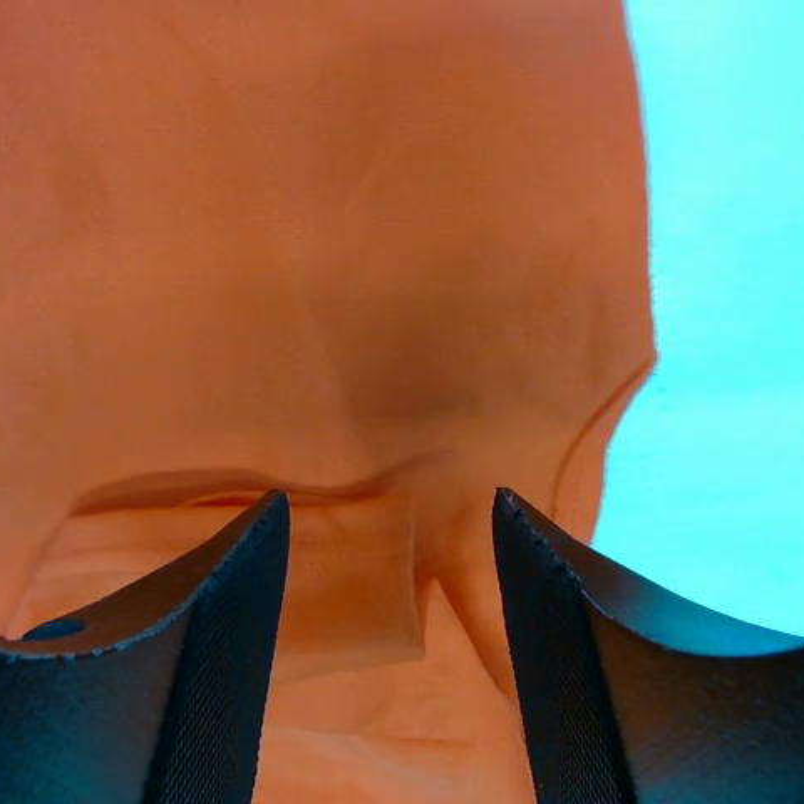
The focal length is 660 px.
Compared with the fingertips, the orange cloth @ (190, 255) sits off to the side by 2.0 inches left.
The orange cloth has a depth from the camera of 6.5 inches.
